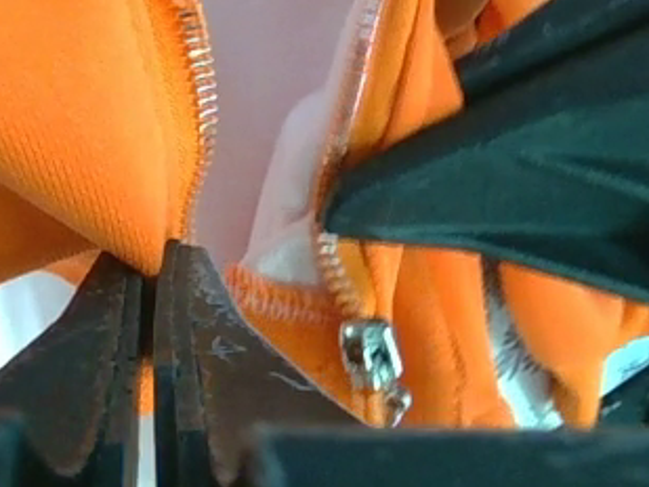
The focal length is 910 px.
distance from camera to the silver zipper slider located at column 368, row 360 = 6.4 inches
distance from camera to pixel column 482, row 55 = 6.3 inches
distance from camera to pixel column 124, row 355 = 3.7 inches
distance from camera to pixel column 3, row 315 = 8.4 inches
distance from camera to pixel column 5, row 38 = 4.2 inches
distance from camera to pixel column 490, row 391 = 13.2 inches
